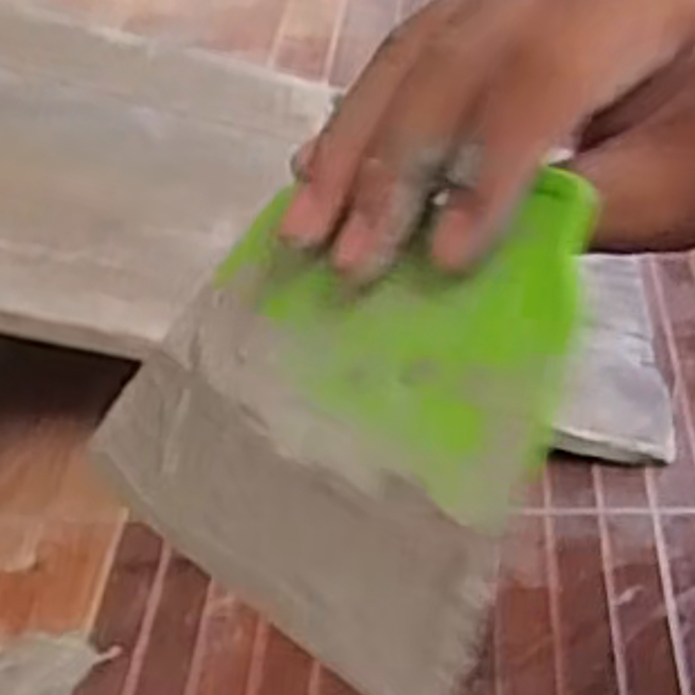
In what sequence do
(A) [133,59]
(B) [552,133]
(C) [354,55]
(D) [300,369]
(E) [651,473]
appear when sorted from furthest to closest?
(C) [354,55], (A) [133,59], (E) [651,473], (D) [300,369], (B) [552,133]

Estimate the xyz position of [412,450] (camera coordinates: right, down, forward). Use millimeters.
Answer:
(13, 20, 248)

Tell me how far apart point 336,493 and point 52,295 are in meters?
0.73

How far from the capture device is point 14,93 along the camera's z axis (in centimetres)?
118.8

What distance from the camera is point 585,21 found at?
0.826 ft

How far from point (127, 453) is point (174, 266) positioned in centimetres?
72.6

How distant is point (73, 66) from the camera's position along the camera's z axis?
1.26 m

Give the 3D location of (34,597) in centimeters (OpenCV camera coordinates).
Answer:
(-22.1, 17.8, 91.0)

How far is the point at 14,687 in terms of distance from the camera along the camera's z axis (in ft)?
0.51

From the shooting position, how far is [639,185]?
278 millimetres

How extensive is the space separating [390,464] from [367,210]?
54 mm

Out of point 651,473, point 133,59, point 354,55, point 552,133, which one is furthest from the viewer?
point 354,55

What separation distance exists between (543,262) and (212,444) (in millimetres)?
87

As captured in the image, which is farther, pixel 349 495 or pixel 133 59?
pixel 133 59

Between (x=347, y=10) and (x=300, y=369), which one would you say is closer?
(x=300, y=369)

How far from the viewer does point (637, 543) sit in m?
0.90

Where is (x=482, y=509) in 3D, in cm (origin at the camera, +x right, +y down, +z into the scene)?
(2.5, 3.0, 23.2)

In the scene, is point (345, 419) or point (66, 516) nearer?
point (345, 419)

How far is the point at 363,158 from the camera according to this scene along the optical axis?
0.27m

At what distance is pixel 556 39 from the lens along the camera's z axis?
249 millimetres

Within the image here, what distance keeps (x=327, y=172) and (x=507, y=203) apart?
0.05 meters

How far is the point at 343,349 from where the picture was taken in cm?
27.2
